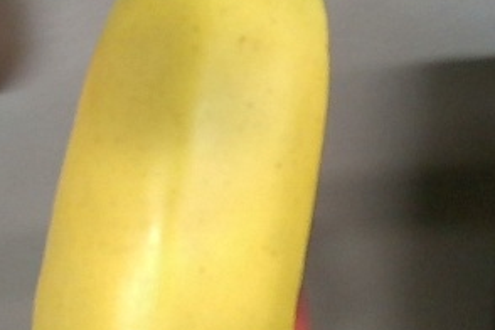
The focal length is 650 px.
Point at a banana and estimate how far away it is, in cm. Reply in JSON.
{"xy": [180, 194], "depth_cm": 9.6}
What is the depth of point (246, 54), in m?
0.101
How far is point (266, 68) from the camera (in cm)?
10.2
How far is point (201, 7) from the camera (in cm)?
10.3
